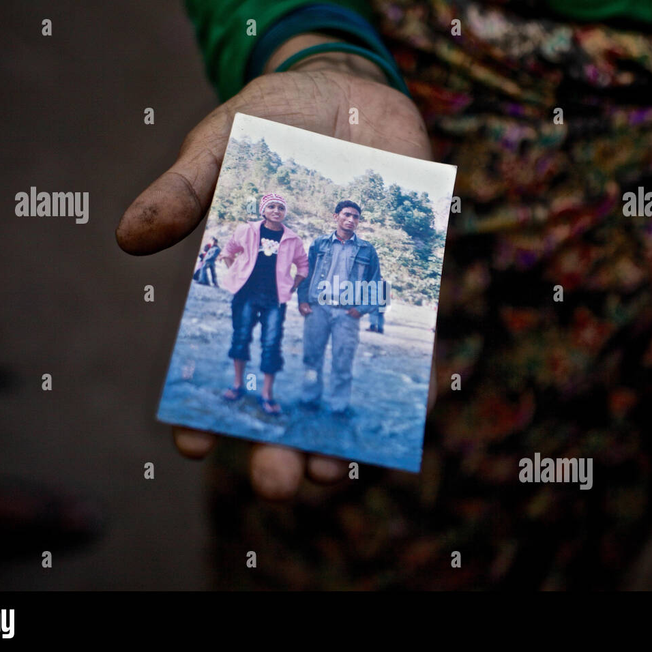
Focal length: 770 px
I'm wondering whether the photo in hand is less wide than 0.2 m. yes
Guess how far the photo in hand is from the lens. Answer in meters. 0.337 m
